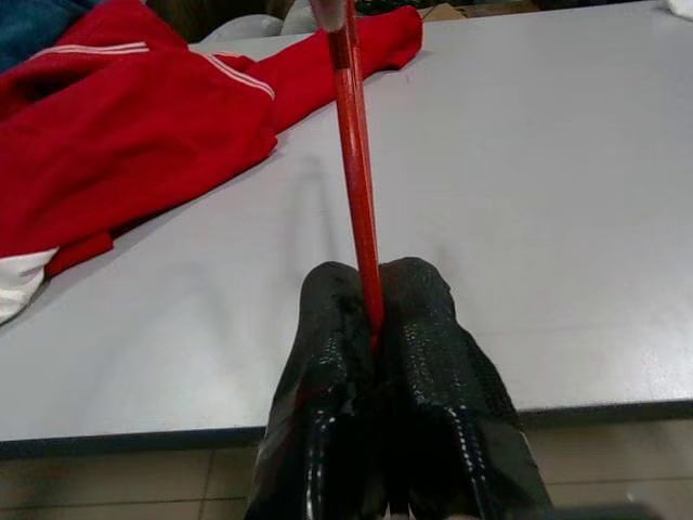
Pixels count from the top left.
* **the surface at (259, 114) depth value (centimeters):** 39.1
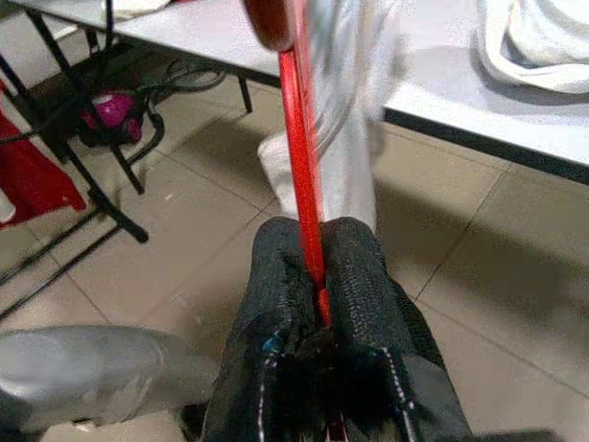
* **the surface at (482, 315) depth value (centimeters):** 94.9
